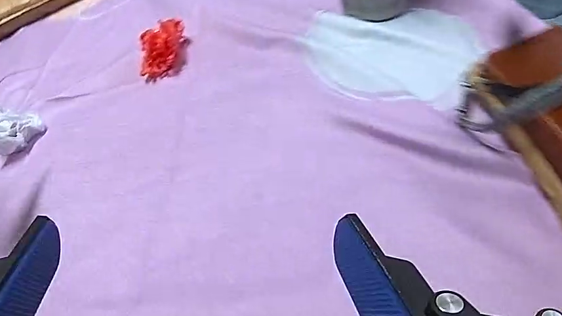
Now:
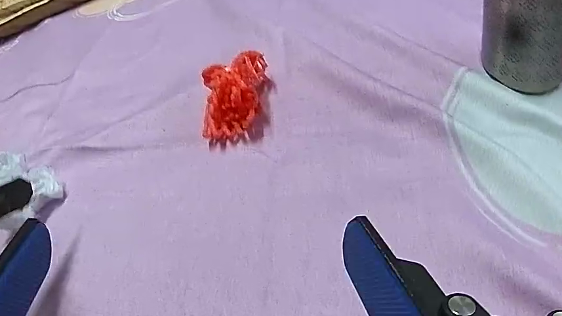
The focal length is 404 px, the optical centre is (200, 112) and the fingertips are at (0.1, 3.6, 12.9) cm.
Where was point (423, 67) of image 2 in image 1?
[296, 15]
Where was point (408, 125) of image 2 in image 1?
[276, 48]
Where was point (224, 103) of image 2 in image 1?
[153, 51]
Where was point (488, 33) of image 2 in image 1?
out of view
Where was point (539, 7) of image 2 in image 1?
out of view
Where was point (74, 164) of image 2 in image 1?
[51, 110]
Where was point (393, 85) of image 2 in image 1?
[272, 28]
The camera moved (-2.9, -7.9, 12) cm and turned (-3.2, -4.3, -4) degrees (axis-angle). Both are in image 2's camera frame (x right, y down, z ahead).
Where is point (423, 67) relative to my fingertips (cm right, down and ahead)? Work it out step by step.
Match in image 1: (296, 15)
Lens distortion: too large to triangulate
Depth ~ 25.8 cm
Right of the camera ~ 16.0 cm
Down from the camera ~ -3.2 cm
From the fingertips = (right, down, depth) - fingertips = (16.0, -3.2, 25.8) - (0.1, 3.6, 12.9) = (15.9, -6.8, 12.9) cm
If I closed now, would that point be between the fingertips? no
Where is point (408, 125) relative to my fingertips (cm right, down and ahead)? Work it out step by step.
Match in image 1: (276, 48)
Lens distortion: noticeable, but triangulation still works here
With the camera's turn undone = (276, 48) rotated by (3.2, 4.3, 4) degrees = (314, 30)
Disparity in y = 30 - 125 = -95 px
Pixels from centre = 30 - 112 = -82 px
Depth = (focal length * move down - pixels from centre * move ahead) / disparity = (404 * (-7.9) - (-82) * 12) / (-95) = (-3191.6 - (-984)) / (-95) = -2207.6 / (-95) = 23.2 cm
Right of the camera ~ 13.1 cm
Down from the camera ~ 0.8 cm
From the fingertips = (right, down, depth) - fingertips = (13.1, 0.8, 23.2) - (0.1, 3.6, 12.9) = (13.0, -2.8, 10.3) cm
If I closed now, would that point be between the fingertips? no
